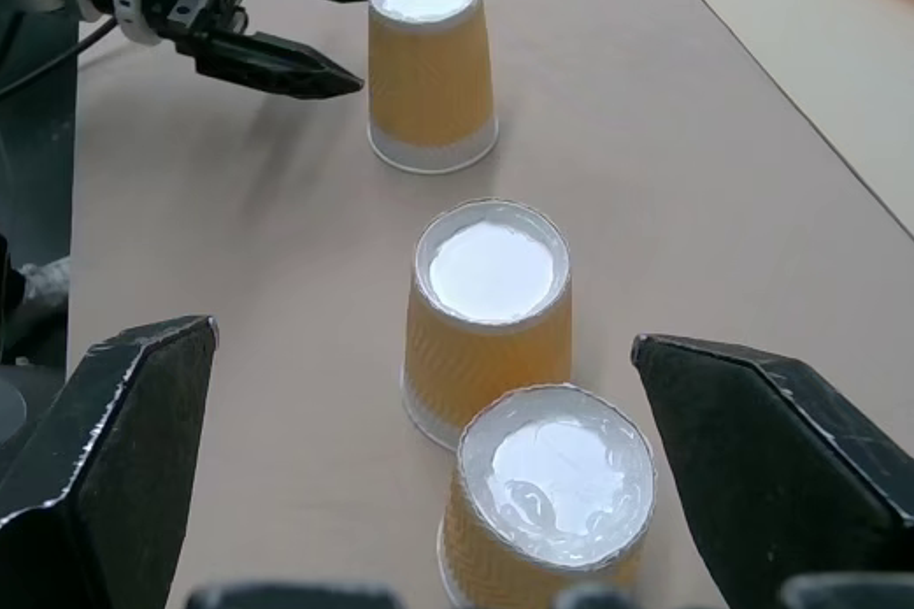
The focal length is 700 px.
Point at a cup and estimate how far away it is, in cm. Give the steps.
Location: (432, 120)
Edge pixels: (369, 66), (488, 66)
Apparent span = 488 − 369 = 119 px
Actual span ≈ 5.8 cm
Distance from the camera = focal length × actual span ÷ apparent span = 700 × 5.8 ÷ 119 = 34.1 cm
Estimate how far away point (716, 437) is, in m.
0.082
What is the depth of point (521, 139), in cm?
37.8
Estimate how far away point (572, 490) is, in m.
0.187
